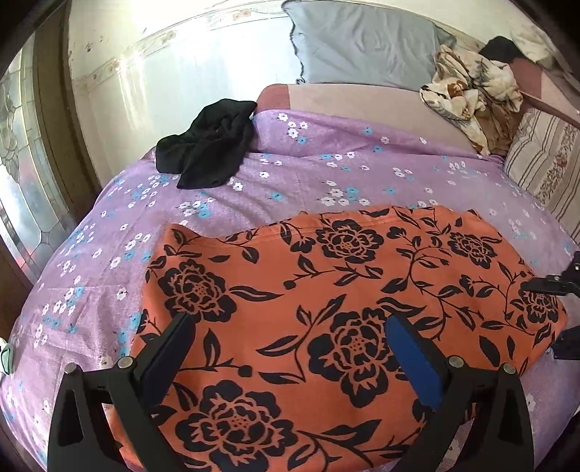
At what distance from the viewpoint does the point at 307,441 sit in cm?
9.4

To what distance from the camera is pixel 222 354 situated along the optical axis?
0.479ft

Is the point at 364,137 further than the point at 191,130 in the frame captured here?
No

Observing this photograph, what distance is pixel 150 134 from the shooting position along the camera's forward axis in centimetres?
77.7

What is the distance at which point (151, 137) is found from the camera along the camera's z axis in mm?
789

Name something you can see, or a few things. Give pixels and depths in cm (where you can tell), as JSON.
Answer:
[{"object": "grey pillow", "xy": [363, 41]}, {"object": "purple flowered bedsheet", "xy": [307, 173], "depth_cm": 44.5}, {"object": "crumpled black garment", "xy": [209, 144], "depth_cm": 47.2}, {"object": "orange floral garment", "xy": [347, 305], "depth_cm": 17.3}]

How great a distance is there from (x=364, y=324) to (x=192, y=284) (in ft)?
0.519

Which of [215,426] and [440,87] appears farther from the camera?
[440,87]

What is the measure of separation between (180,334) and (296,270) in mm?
145

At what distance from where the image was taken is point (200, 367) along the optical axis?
135 mm

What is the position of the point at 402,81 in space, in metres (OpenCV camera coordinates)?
(0.380, -0.533, 0.559)

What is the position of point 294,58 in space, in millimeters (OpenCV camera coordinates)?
(16, -647, 627)

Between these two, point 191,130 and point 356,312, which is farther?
point 191,130

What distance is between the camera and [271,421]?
0.105m

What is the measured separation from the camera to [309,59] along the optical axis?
0.547 m

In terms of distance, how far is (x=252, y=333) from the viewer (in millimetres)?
162

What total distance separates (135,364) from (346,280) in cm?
17.8

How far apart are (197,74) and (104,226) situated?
0.664 m
